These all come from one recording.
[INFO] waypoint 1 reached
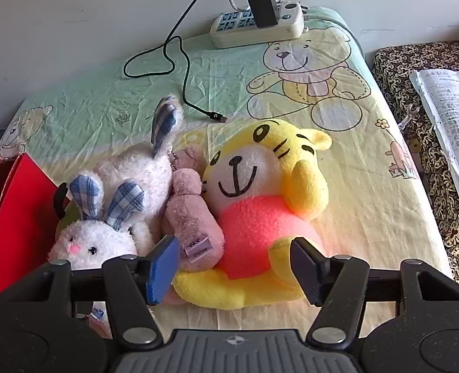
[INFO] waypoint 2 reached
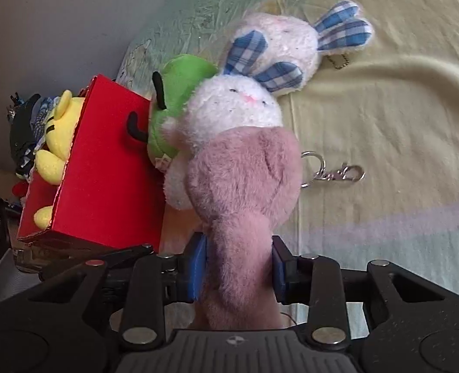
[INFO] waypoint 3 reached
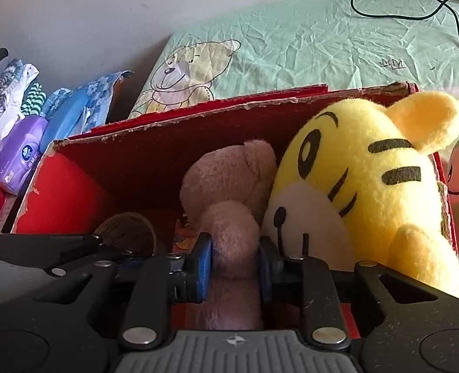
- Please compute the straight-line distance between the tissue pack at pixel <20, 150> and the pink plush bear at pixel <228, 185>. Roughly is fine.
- Roughly 50 centimetres in a straight line.
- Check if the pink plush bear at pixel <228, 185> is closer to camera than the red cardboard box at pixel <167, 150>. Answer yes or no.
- yes
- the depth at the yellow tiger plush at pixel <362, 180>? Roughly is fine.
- 11 centimetres, roughly.
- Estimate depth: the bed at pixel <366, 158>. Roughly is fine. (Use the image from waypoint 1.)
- Estimated at 34 centimetres.
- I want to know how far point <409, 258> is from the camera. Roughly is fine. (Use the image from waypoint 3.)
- Depth: 9 centimetres.
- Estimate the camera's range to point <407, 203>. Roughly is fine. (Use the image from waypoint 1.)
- The depth is 29 centimetres.
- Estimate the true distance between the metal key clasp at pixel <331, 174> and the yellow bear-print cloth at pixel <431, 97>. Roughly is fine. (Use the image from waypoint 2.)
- approx 9 centimetres
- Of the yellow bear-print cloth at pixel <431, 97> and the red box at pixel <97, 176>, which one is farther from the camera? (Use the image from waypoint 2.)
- The red box is farther.
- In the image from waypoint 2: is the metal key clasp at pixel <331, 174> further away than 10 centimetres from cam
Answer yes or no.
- yes
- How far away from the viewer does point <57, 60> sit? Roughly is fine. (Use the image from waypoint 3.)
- It's 69 centimetres away.
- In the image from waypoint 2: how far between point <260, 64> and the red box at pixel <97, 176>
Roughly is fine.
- Estimated: 21 centimetres.
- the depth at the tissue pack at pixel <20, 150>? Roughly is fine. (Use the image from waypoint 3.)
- 50 centimetres.
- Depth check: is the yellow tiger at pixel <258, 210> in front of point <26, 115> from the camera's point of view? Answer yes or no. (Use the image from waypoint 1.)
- yes
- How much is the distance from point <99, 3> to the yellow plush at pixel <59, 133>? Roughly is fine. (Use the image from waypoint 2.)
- I get 56 centimetres.
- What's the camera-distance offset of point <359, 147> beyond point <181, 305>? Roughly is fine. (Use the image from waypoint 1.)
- The gap is 5 centimetres.
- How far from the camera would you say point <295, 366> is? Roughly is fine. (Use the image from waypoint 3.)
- The camera is 5 centimetres from point <295, 366>.
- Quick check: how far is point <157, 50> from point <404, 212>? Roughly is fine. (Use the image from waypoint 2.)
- 57 centimetres or so.
